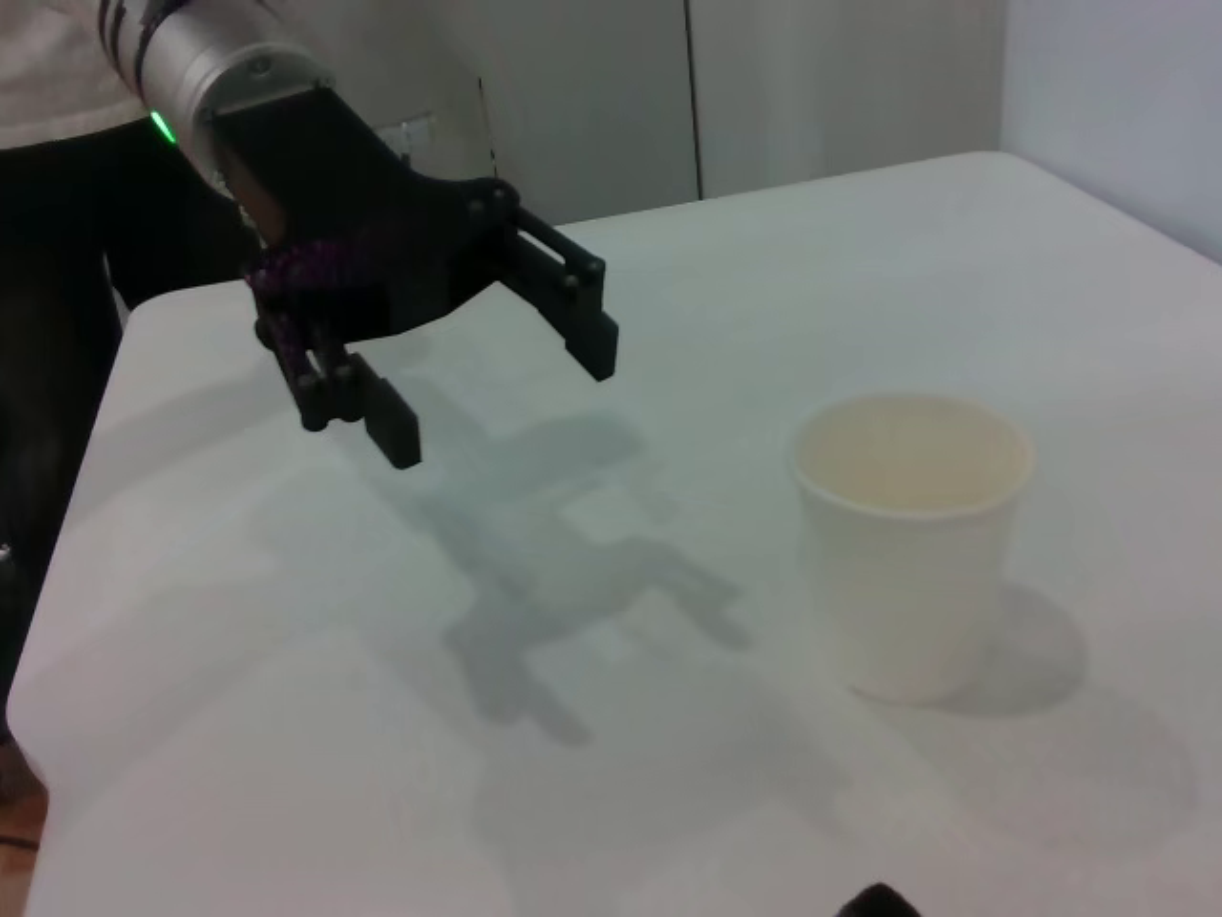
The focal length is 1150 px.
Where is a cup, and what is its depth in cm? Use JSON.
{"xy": [915, 541], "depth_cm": 33.6}
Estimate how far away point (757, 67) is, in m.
1.405
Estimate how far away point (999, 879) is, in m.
0.324
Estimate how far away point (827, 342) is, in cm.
60.2
